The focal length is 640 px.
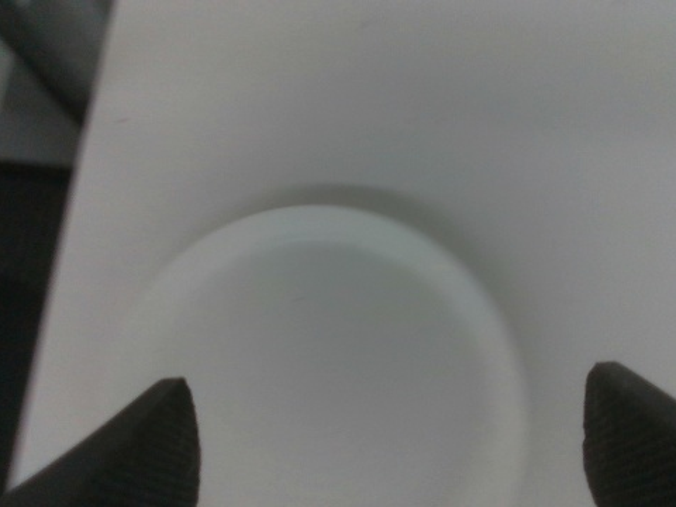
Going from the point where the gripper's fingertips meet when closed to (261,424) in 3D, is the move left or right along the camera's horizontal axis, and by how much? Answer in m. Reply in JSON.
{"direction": "left", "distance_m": 0.046}

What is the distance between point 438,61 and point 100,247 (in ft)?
0.680

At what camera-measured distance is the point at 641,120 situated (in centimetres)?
34.1

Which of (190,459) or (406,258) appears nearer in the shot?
(190,459)

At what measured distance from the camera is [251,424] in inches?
11.83

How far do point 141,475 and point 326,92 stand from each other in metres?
0.287

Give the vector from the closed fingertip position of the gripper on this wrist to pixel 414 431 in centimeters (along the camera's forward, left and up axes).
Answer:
(17.6, -2.5, -5.2)

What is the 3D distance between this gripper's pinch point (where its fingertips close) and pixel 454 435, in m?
0.188

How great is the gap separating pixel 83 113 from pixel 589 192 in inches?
10.48

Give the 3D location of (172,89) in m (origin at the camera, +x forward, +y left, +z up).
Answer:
(0.359, 0.091, 0.091)

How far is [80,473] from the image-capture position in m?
0.085

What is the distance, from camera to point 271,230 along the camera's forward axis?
31.9 cm

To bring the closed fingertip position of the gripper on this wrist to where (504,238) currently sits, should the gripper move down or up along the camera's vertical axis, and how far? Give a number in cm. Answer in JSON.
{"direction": "up", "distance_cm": 3.9}

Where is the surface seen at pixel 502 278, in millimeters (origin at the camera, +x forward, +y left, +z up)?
(317, -83, -12)

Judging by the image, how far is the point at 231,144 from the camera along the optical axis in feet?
1.138

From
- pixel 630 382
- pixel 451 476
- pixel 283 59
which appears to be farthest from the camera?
pixel 283 59

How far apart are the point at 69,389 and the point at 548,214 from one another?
0.824ft

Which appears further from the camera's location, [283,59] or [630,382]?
[283,59]

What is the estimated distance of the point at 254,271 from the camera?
0.320m

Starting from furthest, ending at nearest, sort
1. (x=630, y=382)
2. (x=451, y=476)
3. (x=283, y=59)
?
1. (x=283, y=59)
2. (x=451, y=476)
3. (x=630, y=382)

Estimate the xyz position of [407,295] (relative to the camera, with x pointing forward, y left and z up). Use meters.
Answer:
(0.315, -0.035, -0.021)

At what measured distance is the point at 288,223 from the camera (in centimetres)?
32.0

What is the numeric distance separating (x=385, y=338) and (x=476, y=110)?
0.137 metres

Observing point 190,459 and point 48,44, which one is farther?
point 48,44

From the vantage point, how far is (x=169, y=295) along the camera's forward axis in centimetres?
31.2

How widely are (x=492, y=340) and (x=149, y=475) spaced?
0.753 feet

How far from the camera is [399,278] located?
0.317m
